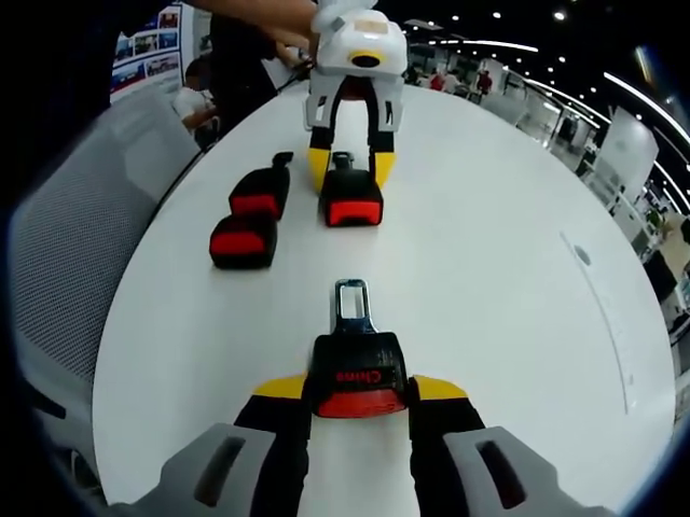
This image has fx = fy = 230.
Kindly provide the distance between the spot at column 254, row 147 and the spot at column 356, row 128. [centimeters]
19.5 centimeters
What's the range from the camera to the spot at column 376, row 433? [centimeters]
10.7 centimeters
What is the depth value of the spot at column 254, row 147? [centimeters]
32.4 centimeters
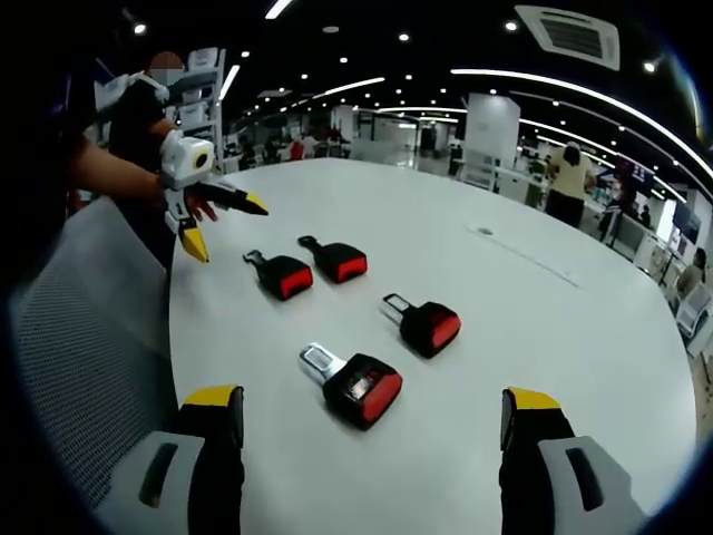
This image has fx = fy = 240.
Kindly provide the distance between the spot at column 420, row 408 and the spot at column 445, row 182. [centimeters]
103.6 centimeters
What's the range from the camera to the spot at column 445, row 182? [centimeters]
98.7 centimeters
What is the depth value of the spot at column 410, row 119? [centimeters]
520.0 centimeters
